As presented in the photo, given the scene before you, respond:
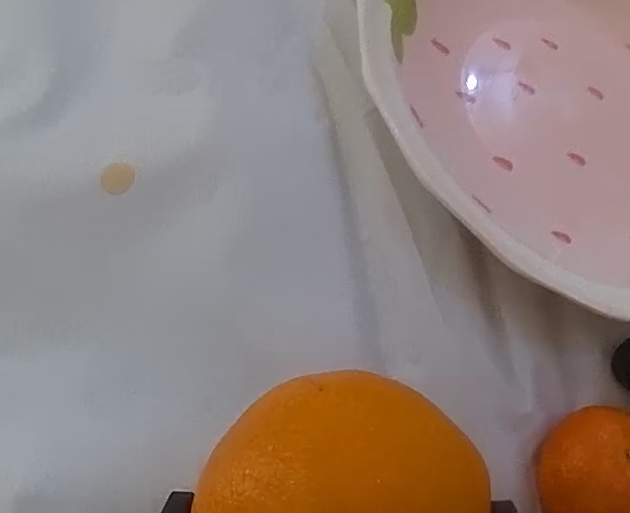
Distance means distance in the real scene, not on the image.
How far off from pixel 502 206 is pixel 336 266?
2.74 inches

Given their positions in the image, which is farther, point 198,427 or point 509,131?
point 509,131

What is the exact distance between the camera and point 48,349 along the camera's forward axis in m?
0.162

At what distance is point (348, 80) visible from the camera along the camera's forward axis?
21.5 centimetres

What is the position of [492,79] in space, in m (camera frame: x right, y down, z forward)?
(0.073, -0.077, 0.236)

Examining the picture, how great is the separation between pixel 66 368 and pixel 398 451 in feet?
0.362

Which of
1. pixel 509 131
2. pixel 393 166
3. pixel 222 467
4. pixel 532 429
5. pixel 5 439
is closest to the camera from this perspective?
pixel 222 467

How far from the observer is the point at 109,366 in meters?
0.163

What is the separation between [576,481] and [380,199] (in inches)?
4.41

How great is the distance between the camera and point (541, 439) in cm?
18.1

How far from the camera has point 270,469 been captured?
91 millimetres

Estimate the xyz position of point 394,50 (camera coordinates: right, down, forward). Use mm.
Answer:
(29, -78, 214)

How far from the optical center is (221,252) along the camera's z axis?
177 millimetres

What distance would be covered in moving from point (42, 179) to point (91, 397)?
70 millimetres

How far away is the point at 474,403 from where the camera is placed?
18.0cm

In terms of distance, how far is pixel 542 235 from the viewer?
0.687ft

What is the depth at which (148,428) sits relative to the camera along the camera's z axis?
0.158 meters

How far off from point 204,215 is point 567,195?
0.461 ft

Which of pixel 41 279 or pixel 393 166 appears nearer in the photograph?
pixel 41 279

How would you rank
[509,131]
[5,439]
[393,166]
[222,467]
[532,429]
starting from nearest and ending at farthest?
[222,467] < [5,439] < [532,429] < [393,166] < [509,131]

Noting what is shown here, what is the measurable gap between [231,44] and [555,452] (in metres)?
0.177

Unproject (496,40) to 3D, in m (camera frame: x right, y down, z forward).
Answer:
(0.078, -0.098, 0.244)

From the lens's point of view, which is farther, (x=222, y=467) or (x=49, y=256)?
(x=49, y=256)
